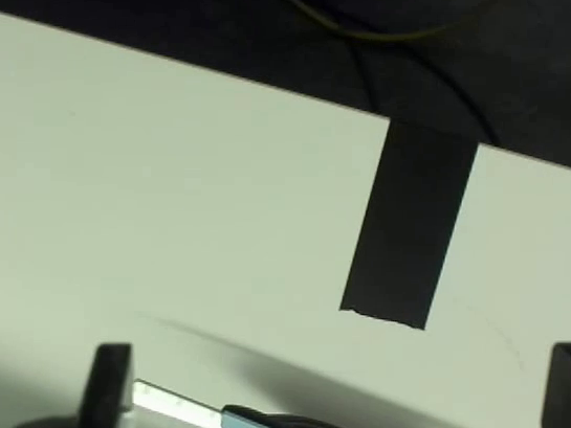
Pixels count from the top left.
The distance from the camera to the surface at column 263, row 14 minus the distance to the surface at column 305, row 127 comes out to 30.6 inches.
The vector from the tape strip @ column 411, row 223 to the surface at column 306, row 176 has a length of 2.6 inches.
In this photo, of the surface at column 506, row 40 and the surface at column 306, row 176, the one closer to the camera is the surface at column 306, row 176.
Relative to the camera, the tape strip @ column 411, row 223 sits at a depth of 17.7 inches.
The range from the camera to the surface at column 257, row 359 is 18.3 inches.
